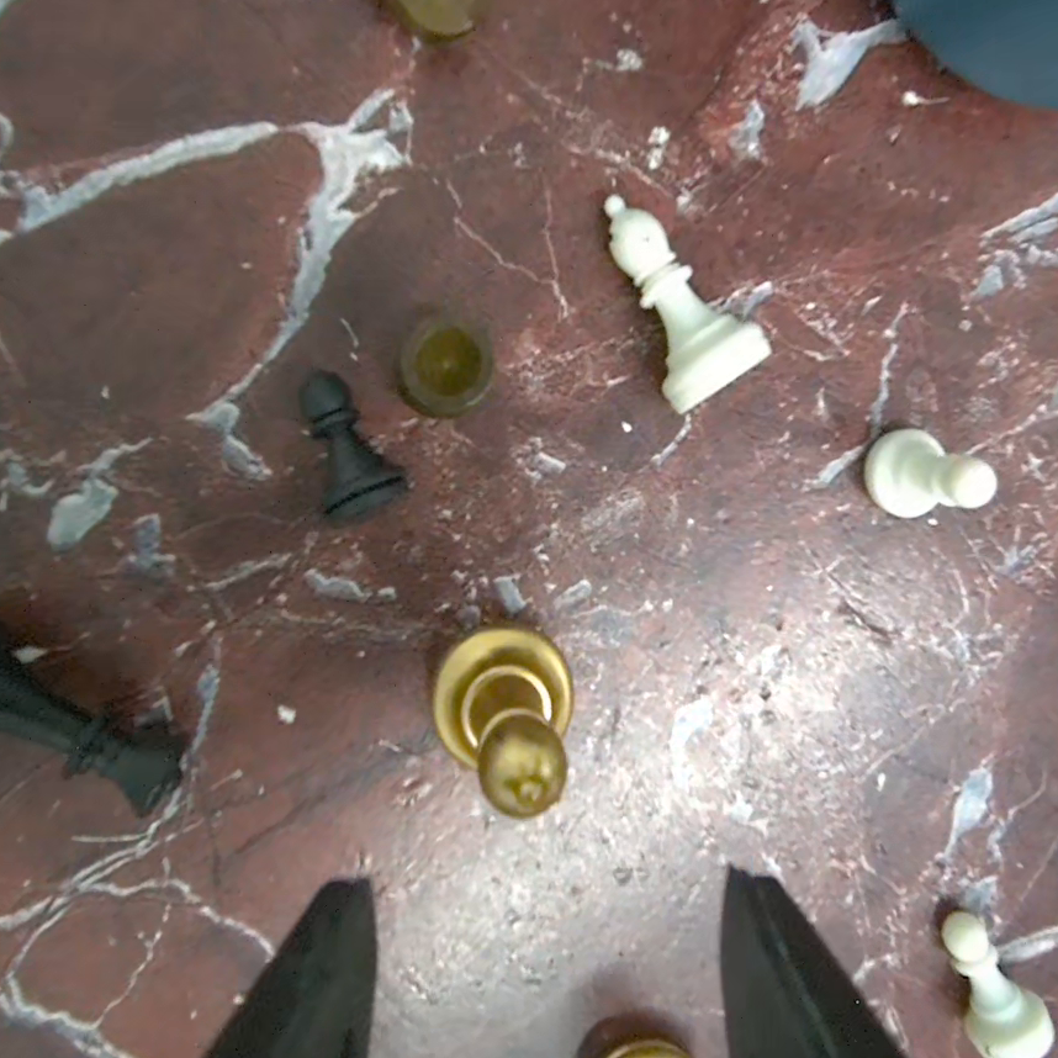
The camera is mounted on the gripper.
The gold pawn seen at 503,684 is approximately 2 centimetres in width.
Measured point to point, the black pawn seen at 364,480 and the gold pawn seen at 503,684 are 4 centimetres apart.
